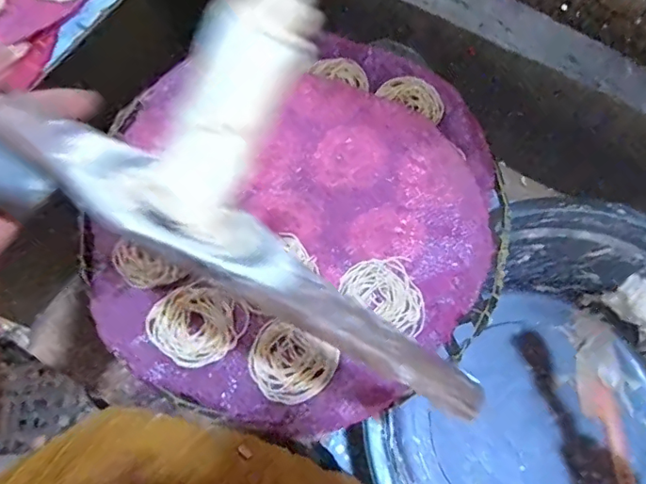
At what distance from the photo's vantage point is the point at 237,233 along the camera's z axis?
24.7cm

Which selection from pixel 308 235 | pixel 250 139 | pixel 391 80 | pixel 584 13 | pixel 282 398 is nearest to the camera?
pixel 250 139

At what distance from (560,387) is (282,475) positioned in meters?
0.43

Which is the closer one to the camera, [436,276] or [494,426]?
[436,276]

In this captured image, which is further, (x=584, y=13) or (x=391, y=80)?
(x=584, y=13)

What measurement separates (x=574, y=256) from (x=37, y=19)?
608 mm

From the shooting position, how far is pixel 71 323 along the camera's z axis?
664mm

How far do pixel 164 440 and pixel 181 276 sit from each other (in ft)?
0.56

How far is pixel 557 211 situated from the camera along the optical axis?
528 millimetres

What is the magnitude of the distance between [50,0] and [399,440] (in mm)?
581

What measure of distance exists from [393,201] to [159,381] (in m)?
0.25

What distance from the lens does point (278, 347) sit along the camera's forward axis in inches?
17.21

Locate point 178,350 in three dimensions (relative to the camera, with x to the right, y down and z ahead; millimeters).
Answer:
(-117, 90, 442)

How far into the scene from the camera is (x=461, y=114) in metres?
0.53

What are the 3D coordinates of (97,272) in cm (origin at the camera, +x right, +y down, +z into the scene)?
(-19.2, 2.8, 47.5)

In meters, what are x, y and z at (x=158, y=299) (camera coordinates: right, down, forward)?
(-0.139, 0.051, 0.466)

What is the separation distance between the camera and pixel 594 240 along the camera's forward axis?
55.4cm

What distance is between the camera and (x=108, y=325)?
0.45 metres

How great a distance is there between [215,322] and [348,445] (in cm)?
25.9

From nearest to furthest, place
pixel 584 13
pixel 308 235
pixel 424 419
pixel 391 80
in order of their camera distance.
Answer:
pixel 308 235, pixel 391 80, pixel 424 419, pixel 584 13

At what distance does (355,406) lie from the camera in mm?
413

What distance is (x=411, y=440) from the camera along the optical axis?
594mm

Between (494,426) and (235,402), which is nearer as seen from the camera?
(235,402)
